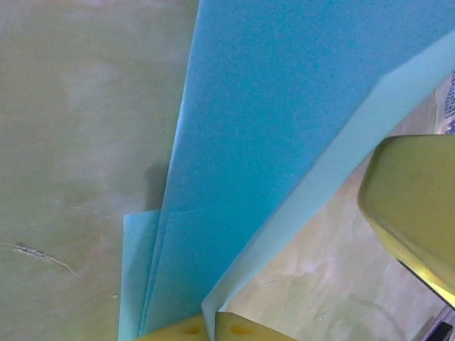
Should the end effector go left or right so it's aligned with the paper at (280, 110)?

Going by the photo, right.

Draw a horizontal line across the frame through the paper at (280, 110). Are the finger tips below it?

Yes.

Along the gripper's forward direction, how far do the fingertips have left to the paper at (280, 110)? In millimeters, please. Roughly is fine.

Something like 15 mm.

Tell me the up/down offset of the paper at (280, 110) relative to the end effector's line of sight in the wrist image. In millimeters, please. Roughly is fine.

Target offset 52 mm up.

